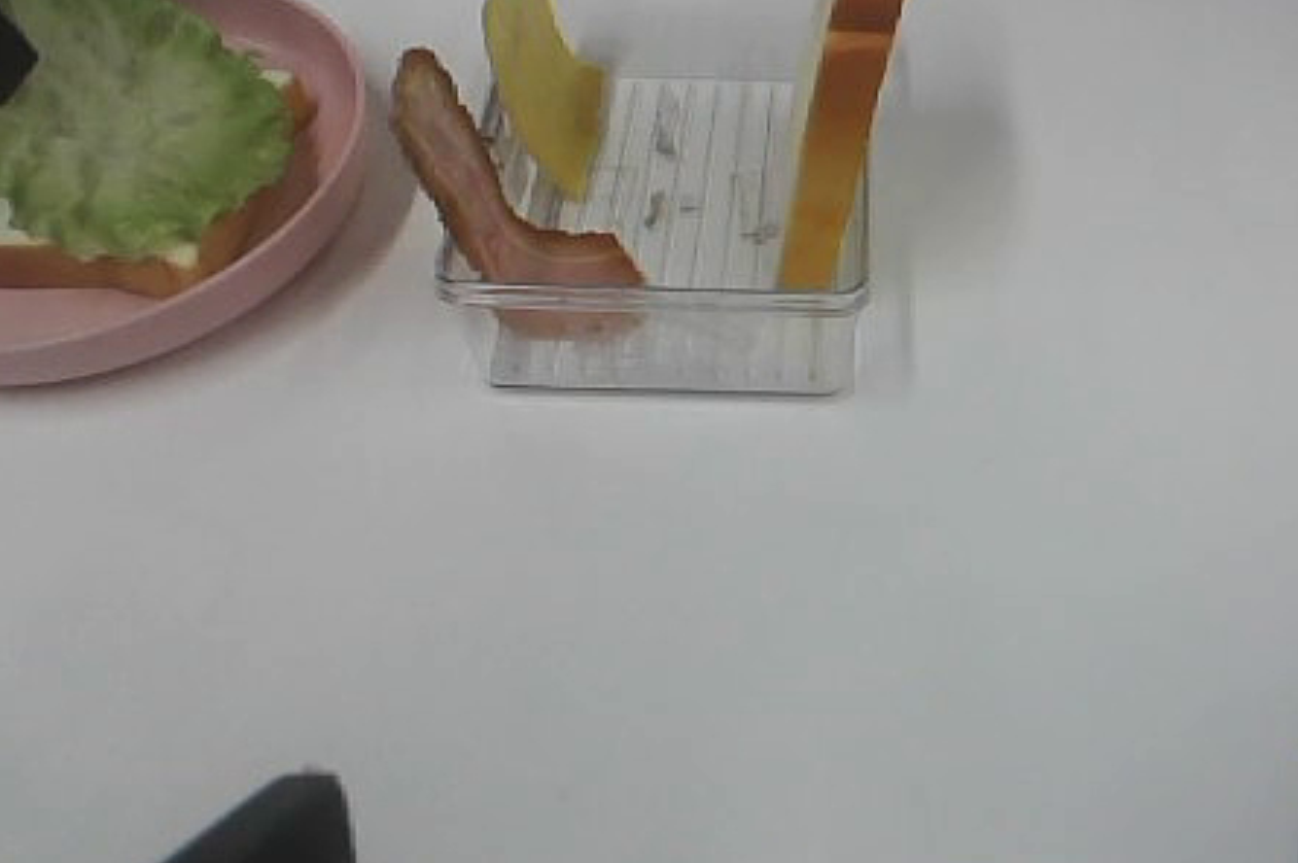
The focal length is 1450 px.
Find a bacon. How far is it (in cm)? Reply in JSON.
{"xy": [520, 252], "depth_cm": 45.9}
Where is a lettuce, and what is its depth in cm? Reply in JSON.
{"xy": [138, 132], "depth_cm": 49.9}
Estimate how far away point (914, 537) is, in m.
0.438
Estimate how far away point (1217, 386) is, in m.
0.477
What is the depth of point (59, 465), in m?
0.457
